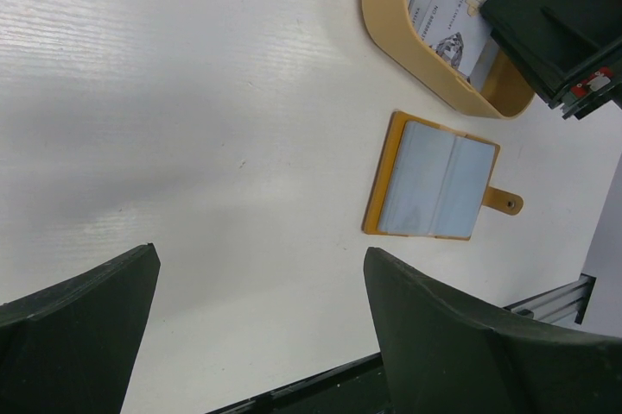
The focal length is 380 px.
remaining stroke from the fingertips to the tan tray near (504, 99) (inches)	8
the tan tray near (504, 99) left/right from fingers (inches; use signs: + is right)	8
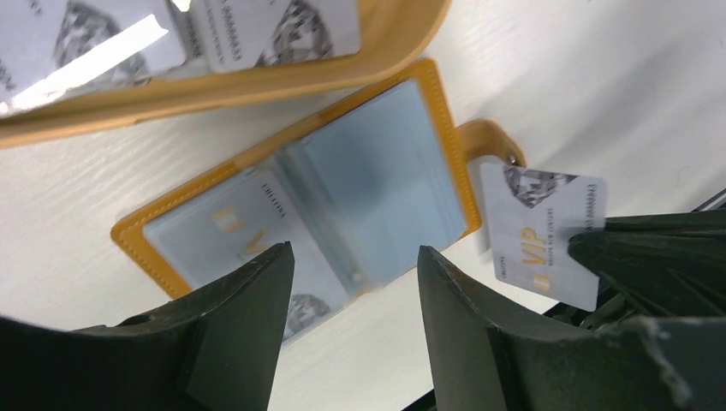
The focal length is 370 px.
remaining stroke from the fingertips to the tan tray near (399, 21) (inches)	3
